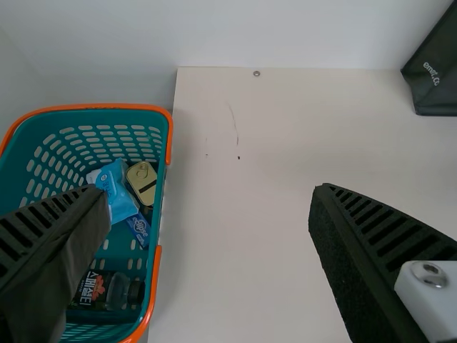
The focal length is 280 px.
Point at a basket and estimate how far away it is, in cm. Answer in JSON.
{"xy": [51, 146], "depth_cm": 52.1}
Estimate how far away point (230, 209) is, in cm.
45.5
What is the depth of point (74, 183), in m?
0.582
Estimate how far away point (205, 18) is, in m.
0.504
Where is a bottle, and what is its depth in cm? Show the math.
Location: (103, 289)
Edge pixels: (106, 309), (107, 271)
Span in pixels = √((107 − 106)² + (309 − 271)²) = 38 px
True span ≈ 6.0 cm
Distance from the camera = focal length × true span / span in pixels = 280 × 6.0 / 38 = 44.2 cm
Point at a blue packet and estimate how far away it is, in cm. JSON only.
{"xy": [108, 178], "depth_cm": 56.8}
